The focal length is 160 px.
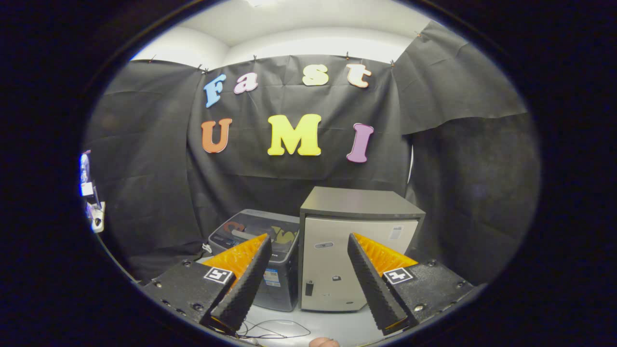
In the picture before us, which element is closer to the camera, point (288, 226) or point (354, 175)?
point (288, 226)

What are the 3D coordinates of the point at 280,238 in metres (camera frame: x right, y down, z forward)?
(-0.144, 0.319, 0.622)

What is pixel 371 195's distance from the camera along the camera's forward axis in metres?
0.584

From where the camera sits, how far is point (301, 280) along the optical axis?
45.4 cm

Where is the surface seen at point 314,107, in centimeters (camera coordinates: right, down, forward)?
(1.1, -51.5, 93.4)

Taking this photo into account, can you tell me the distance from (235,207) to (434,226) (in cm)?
136.7

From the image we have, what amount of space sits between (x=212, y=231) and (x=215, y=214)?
0.706ft

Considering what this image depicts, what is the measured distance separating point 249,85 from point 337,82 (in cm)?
66.7

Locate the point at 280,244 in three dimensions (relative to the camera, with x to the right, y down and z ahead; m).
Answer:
(-0.134, 0.330, 0.579)

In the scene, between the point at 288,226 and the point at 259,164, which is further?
the point at 259,164

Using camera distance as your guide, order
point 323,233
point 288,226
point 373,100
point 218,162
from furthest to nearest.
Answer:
point 218,162, point 373,100, point 288,226, point 323,233

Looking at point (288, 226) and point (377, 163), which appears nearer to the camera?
point (288, 226)

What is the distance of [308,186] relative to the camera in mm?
1026

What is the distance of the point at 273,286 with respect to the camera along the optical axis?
0.476 m

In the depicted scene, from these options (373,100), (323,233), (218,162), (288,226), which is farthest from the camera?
(218,162)

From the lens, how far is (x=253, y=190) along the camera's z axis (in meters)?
1.067

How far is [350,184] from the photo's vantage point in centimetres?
99.9

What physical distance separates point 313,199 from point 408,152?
746mm

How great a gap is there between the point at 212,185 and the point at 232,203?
236mm

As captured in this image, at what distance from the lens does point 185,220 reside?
3.096 feet

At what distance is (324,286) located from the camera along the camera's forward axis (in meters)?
0.446

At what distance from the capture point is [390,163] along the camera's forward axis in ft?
2.967

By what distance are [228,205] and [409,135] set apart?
1.457 m
